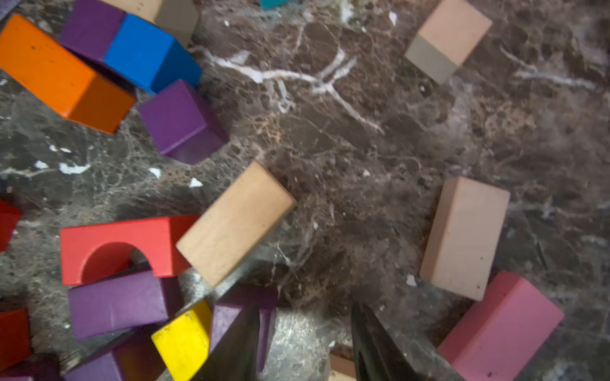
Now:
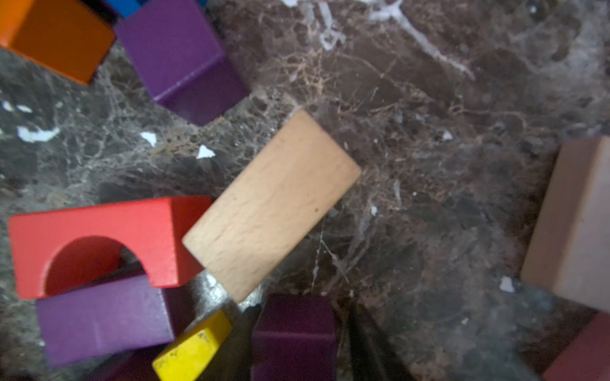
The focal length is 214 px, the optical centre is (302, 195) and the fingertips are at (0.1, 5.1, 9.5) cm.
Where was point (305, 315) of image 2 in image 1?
[260, 299]
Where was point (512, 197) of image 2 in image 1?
[413, 216]
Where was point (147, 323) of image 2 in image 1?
[149, 306]
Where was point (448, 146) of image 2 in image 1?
[367, 180]
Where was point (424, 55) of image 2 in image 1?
[350, 117]
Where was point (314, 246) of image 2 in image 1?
[272, 251]
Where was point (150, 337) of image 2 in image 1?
[150, 316]
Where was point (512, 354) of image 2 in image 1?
[416, 332]
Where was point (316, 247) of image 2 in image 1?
[274, 252]
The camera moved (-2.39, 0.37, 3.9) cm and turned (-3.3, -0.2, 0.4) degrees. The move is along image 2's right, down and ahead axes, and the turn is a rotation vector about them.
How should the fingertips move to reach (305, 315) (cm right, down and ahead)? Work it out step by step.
Match in image 1: (260, 299)
Lens distortion: small
With the camera's turn undone = (260, 299) rotated by (3.3, 0.2, -0.4) degrees = (263, 284)
Shift in x = 263 - 305 = -42 px
Pixels from centre = 263 - 302 = -39 px
Depth = (focal length · move right - pixels from centre · move ahead) / shift = (214 · (-2.39) - (-39) · 3.9) / (-42) = (-511.46 - (-152.1)) / (-42) = -359.36 / (-42) = 8.6 cm
Right of the camera ≈ 0.1 cm
Down from the camera ≈ 4.5 cm
Offset = (right, down, depth) - fingertips = (0.1, 4.5, 8.6) - (0.1, 5.1, 9.5) = (0.0, -0.6, -0.9) cm
Between the fingers? yes
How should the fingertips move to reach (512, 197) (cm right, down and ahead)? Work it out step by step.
Match in image 1: (413, 216)
Lens distortion: small
With the camera's turn undone = (413, 216) rotated by (3.3, 0.2, -0.4) degrees = (414, 203)
Shift in x = 414 - 512 = -98 px
Pixels from centre = 414 - 302 = 112 px
Depth = (focal length · move right - pixels from centre · move ahead) / shift = (214 · (-2.39) - 112 · 3.9) / (-98) = (-511.46 - 436.8) / (-98) = -948.26 / (-98) = 9.7 cm
Right of the camera = (x - centre x) · depth / focal length = (512 - 302) · 9.7 / 214 = 9.5 cm
Down from the camera = (y - centre y) · depth / focal length = (197 - 195) · 9.7 / 214 = 0.1 cm
Offset = (right, down, depth) - fingertips = (9.5, 0.1, 9.7) - (0.1, 5.1, 9.5) = (9.4, -5.0, 0.2) cm
Between the fingers? no
